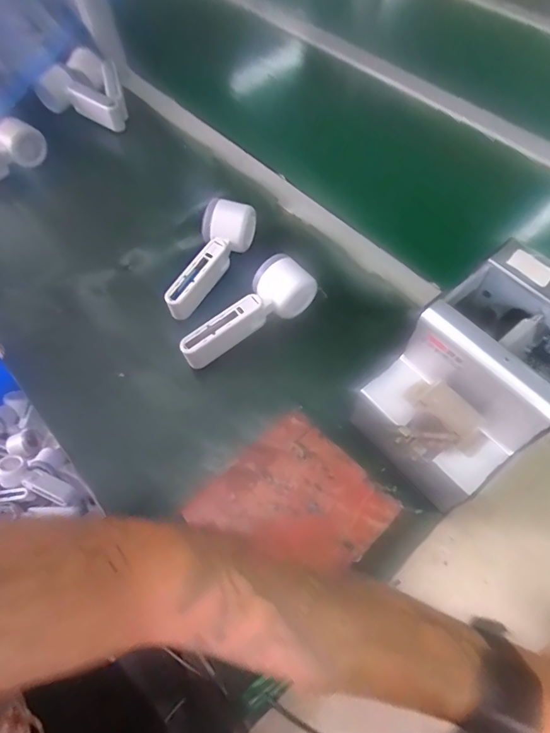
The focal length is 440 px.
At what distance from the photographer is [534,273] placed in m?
0.356

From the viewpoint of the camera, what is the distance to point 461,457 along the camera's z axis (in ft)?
1.171

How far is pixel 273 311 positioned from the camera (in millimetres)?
494

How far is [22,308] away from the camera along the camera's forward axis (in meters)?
0.498

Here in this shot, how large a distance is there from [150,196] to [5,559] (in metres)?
0.821

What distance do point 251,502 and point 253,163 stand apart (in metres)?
0.510

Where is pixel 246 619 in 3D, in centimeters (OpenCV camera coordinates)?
(-1.6, 14.2, 24.8)

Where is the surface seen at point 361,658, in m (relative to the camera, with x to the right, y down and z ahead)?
(0.049, 0.166, 0.251)

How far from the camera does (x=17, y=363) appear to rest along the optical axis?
524 millimetres

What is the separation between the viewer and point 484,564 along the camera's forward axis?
0.395 metres

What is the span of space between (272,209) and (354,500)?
0.386 metres

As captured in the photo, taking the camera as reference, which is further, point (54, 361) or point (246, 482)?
point (54, 361)

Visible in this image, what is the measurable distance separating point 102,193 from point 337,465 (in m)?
0.704

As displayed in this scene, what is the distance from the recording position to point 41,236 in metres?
0.893

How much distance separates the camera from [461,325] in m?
0.336

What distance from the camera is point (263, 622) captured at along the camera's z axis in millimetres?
249

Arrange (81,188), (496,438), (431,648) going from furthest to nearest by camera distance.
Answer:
(81,188), (496,438), (431,648)

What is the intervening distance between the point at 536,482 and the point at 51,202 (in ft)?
2.660

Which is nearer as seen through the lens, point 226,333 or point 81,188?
point 226,333

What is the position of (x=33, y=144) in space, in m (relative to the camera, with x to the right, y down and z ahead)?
(-0.303, -0.279, 0.553)

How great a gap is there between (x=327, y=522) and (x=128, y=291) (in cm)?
35.1

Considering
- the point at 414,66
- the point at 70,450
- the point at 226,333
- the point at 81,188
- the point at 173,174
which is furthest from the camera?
the point at 414,66
